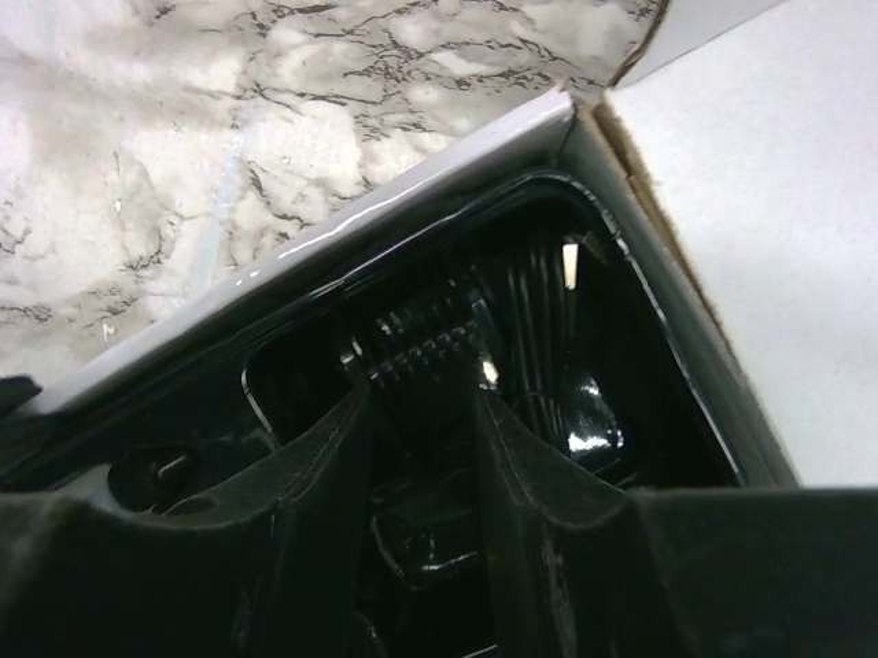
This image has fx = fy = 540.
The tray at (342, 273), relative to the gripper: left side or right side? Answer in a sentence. To bring the tool in line with the tray at (342, 273), nudge it left.
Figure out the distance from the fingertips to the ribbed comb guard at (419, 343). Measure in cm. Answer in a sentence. The ribbed comb guard at (419, 343) sits 1.6 cm from the gripper's fingertips.
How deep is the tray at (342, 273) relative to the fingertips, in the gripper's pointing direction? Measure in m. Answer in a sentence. Along the tool axis, the tray at (342, 273) sits beyond the tool tip by 0.027 m.
